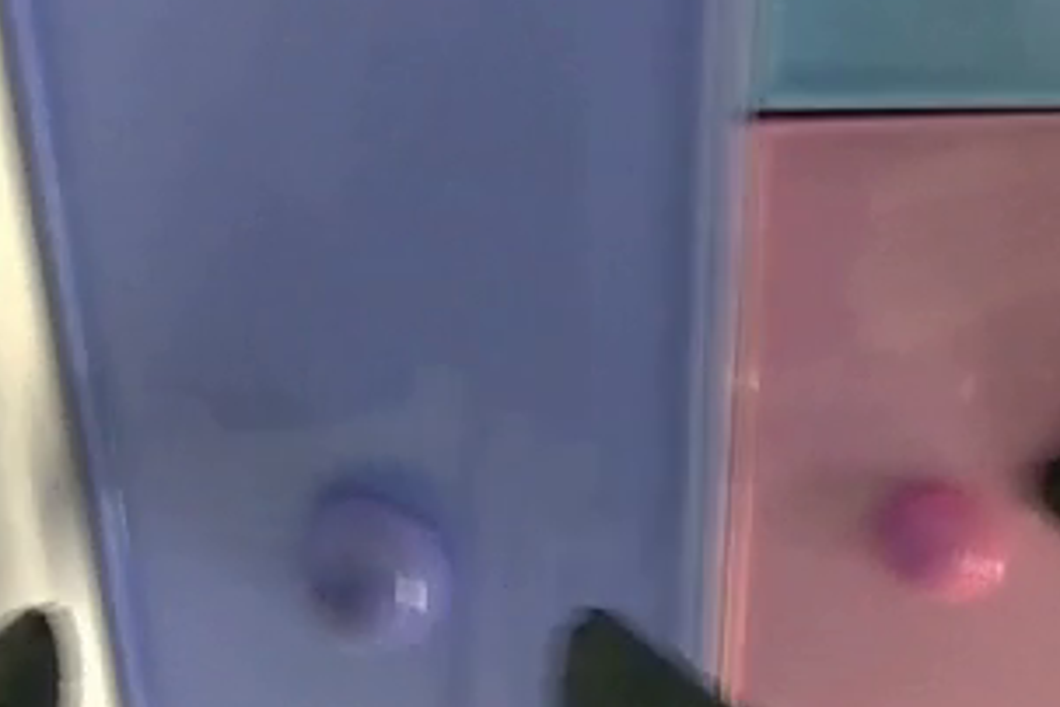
The breadth of the rounded pink knob is about 0.8 inches.
Seen from the camera, the pink drawer lies at a depth of 8.7 inches.
